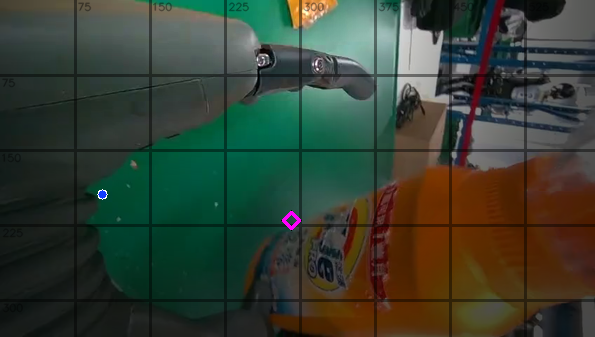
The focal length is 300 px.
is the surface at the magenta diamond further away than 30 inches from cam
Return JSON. {"result": false}
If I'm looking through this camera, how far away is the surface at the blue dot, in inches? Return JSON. {"result_in": 10}
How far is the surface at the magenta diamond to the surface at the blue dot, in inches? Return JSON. {"result_in": 12}
